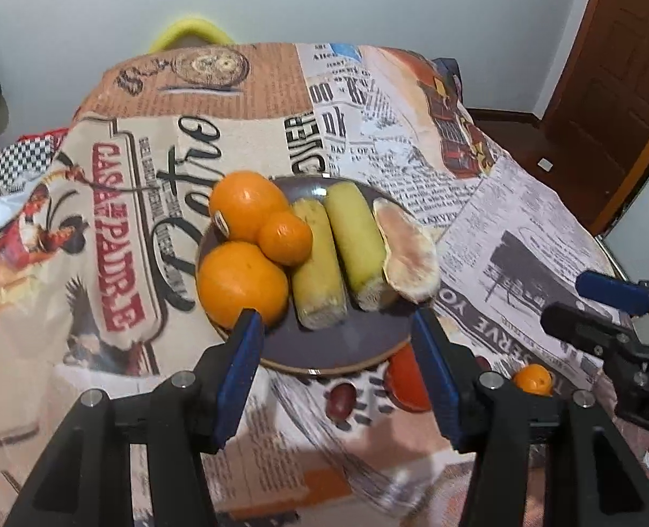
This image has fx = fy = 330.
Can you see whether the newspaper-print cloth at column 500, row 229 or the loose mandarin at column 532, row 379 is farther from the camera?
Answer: The newspaper-print cloth
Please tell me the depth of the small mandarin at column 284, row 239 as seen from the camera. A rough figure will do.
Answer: 21 centimetres
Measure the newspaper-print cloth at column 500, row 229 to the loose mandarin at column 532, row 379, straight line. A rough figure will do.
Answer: 18 centimetres
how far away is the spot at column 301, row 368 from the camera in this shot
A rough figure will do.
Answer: 21 centimetres
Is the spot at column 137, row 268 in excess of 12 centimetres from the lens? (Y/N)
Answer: Y
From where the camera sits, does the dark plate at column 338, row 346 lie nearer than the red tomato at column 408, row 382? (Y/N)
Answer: N
